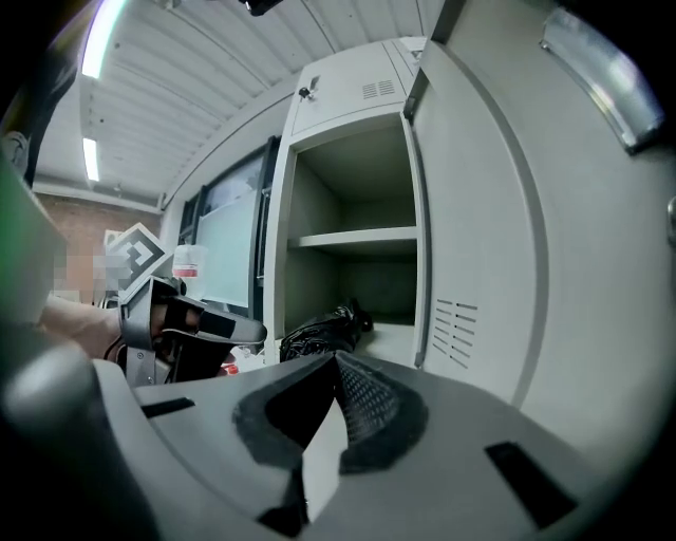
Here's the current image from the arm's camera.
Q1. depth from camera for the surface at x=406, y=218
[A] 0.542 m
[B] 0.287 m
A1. A

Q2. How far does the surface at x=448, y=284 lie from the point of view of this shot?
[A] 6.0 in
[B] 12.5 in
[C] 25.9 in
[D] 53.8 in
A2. A

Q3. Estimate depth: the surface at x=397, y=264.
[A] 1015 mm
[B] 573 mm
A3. B

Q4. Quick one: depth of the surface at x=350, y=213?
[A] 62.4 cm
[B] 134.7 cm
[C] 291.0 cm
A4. A

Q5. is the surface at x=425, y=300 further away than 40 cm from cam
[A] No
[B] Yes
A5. A

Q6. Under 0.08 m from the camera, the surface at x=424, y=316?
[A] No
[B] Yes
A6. A

